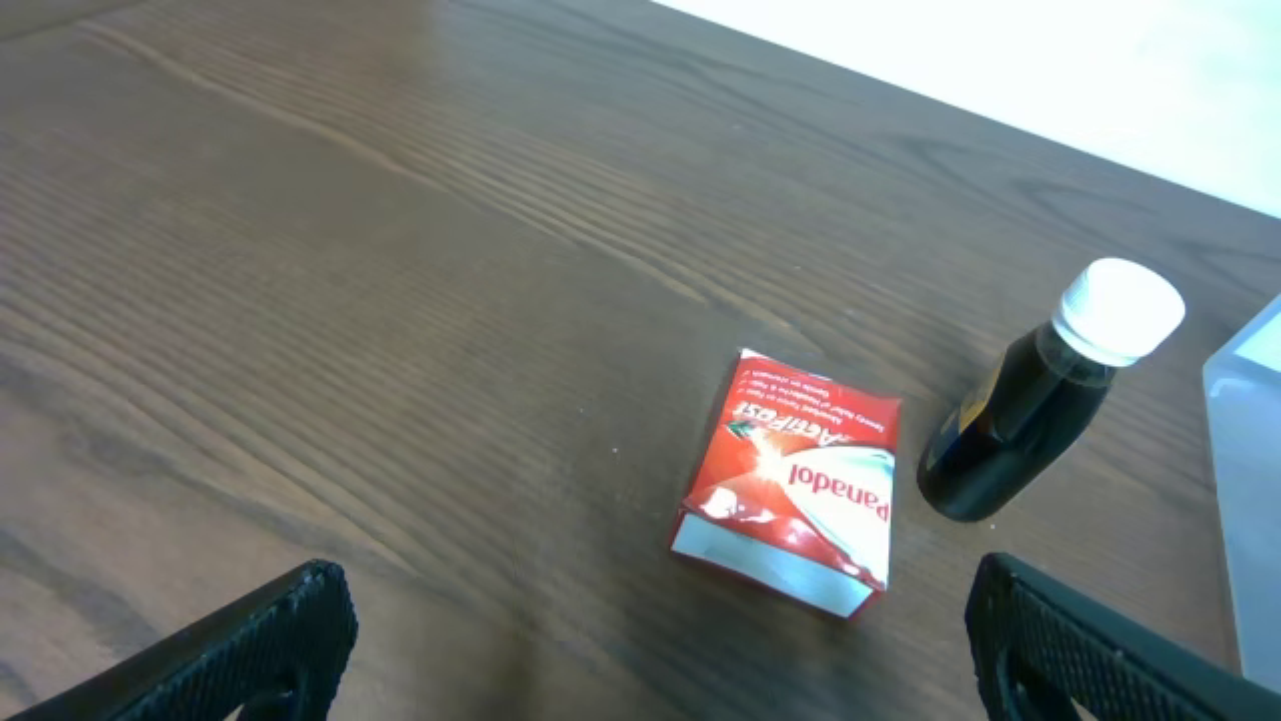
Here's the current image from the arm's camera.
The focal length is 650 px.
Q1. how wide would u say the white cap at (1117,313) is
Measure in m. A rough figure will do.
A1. 0.04 m.

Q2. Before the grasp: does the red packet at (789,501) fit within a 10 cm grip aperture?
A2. Yes.

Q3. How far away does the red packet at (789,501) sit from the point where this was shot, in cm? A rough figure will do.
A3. 22 cm.

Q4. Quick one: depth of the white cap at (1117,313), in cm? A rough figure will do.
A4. 20 cm.

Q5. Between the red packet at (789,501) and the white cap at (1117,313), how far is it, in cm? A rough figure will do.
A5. 12 cm.

